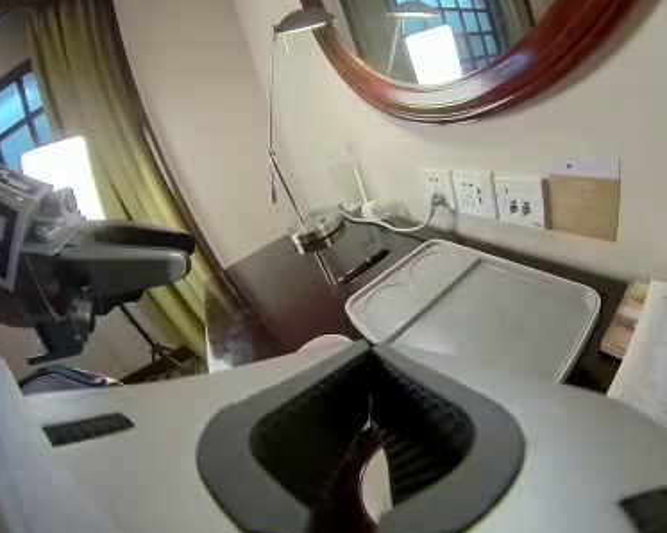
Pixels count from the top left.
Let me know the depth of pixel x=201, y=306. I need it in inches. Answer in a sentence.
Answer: Seen from the camera, pixel x=201, y=306 lies at a depth of 59.0 in.
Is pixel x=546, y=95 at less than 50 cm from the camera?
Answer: yes
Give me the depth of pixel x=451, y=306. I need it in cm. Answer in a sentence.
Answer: Looking through the camera, pixel x=451, y=306 is about 37.8 cm away.
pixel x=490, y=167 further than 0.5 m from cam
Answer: no
